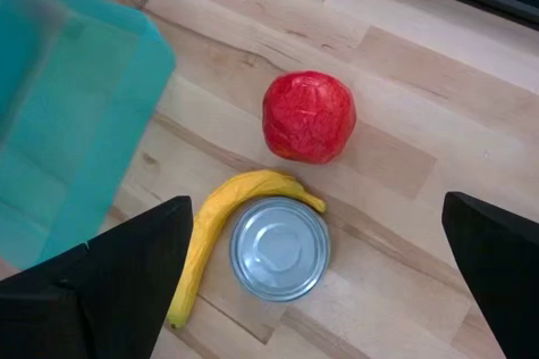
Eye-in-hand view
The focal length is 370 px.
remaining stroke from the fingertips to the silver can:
168 mm
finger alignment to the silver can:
left 20 mm, then down 127 mm
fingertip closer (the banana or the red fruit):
the red fruit
